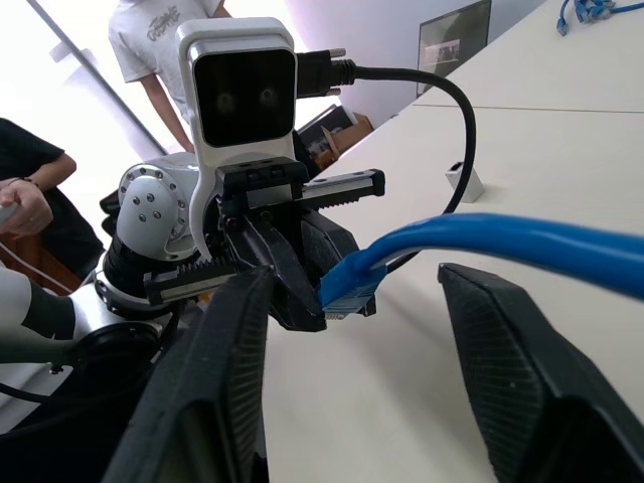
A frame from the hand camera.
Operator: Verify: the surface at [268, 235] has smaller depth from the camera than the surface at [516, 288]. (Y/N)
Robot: N
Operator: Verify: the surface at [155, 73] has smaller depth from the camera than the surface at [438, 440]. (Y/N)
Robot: N
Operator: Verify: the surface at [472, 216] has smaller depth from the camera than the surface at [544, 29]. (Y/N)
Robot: Y
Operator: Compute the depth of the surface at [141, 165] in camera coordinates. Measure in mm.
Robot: Seen from the camera, the surface at [141, 165] lies at a depth of 244 millimetres.
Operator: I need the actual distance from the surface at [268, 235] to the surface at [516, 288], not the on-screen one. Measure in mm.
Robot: In the real scene, the surface at [268, 235] and the surface at [516, 288] are separated by 87 millimetres, point to point.
